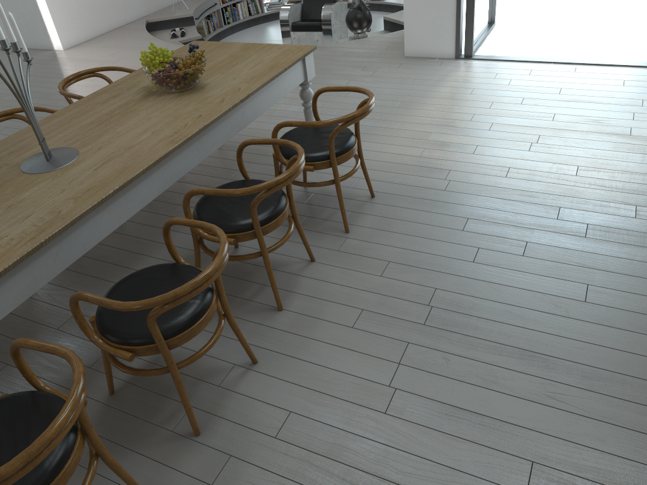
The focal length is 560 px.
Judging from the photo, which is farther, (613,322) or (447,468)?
(613,322)

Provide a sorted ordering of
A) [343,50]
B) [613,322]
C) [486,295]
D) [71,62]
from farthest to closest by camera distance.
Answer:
1. [71,62]
2. [343,50]
3. [486,295]
4. [613,322]

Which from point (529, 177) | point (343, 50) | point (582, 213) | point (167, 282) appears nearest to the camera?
point (167, 282)

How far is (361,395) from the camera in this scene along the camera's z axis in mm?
2319

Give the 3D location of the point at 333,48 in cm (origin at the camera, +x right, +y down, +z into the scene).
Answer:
(11, -197, 623)

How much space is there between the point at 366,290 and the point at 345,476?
101 cm

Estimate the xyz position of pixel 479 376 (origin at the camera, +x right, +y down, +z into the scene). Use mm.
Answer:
(651, 629, 2331)

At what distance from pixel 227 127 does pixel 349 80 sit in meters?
2.58

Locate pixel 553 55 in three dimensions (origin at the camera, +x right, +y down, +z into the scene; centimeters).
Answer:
(218, -162, 533)

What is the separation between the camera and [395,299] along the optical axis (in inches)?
109

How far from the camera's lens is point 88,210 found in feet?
7.32

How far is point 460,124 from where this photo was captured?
4.30 metres

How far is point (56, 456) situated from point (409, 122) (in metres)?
3.48

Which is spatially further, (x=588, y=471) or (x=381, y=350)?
(x=381, y=350)

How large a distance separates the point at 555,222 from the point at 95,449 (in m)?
2.55

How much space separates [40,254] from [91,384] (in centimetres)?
73

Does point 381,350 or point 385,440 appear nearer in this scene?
point 385,440

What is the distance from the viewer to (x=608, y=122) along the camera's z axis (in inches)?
161

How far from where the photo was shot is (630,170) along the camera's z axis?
11.5 ft

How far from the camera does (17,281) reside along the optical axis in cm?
204

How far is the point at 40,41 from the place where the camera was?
7.50m

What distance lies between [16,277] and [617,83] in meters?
4.60

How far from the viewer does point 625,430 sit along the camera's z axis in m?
2.06
